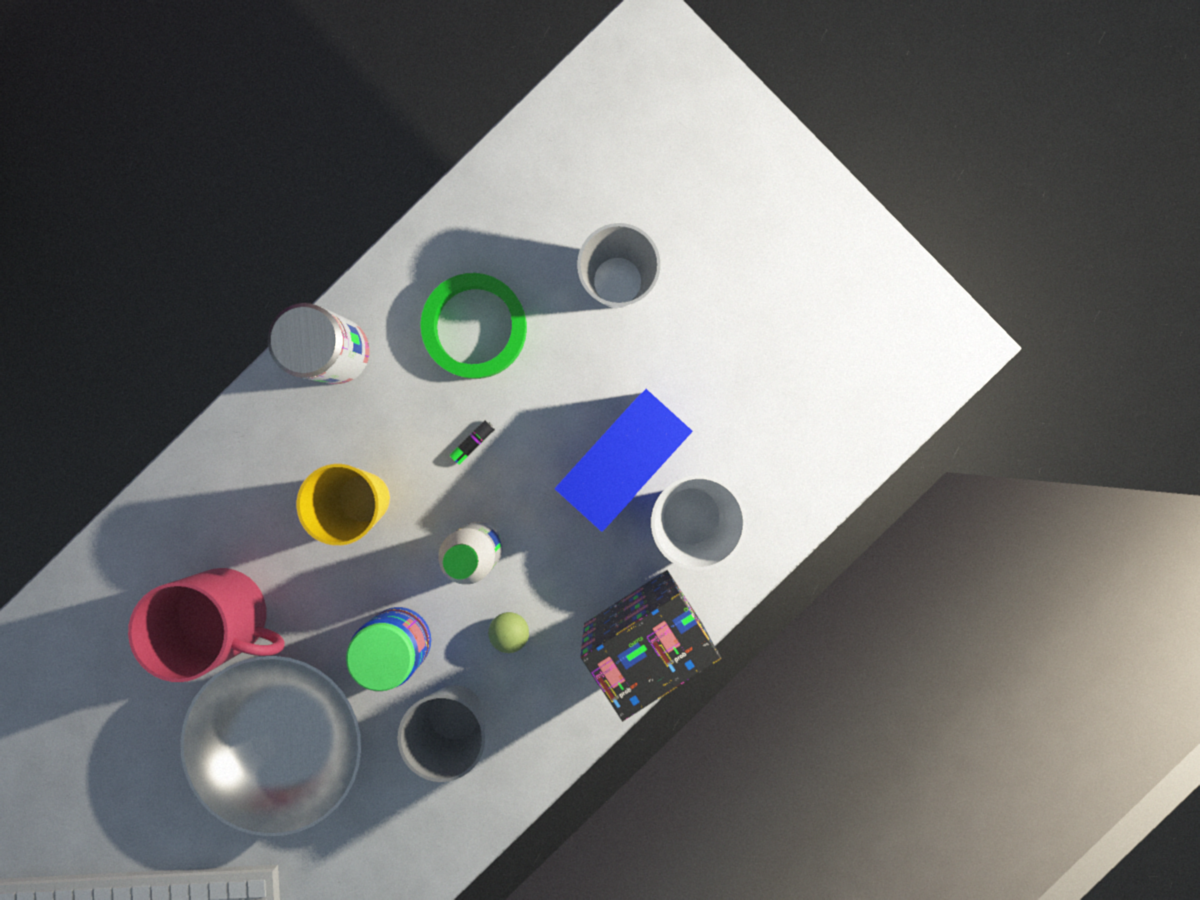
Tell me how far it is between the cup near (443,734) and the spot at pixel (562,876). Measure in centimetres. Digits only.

70.7

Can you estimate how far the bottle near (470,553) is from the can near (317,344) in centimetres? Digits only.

22.9

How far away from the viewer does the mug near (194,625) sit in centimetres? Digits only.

108.7

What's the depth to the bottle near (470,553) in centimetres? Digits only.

95.3

